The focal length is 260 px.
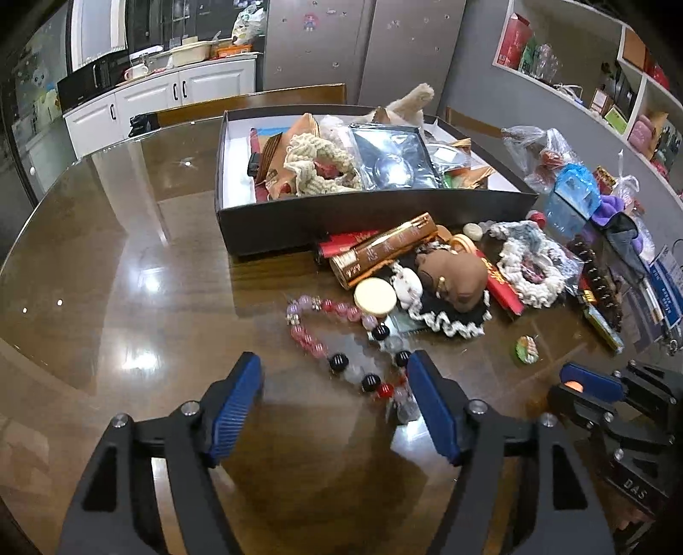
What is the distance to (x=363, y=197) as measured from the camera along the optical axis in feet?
0.511

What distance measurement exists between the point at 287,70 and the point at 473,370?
1240 millimetres

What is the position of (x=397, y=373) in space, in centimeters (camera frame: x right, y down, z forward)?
(3.4, 4.8, 13.5)

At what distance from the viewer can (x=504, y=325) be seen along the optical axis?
16.1 centimetres

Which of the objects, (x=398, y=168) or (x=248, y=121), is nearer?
(x=398, y=168)

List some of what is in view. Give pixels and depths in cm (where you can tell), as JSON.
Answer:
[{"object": "round cream tin", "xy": [376, 295], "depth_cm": 15.1}, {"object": "bead bracelet", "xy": [342, 337]}, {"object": "black box", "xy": [372, 213], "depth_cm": 16.8}, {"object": "glass-topped table", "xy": [128, 255]}]

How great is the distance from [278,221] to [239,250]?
0.032 meters

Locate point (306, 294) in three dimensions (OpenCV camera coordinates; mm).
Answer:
(-17, 5, 159)

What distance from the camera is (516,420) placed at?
0.064 m

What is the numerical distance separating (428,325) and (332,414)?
71 millimetres

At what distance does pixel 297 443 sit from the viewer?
10.8 centimetres

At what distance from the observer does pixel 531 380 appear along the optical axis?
0.447 feet

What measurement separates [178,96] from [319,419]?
1718 millimetres

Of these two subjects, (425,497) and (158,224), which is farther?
(158,224)

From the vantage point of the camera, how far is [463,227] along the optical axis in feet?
0.715

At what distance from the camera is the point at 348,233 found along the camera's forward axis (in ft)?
0.577

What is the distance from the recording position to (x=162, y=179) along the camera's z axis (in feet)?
0.735
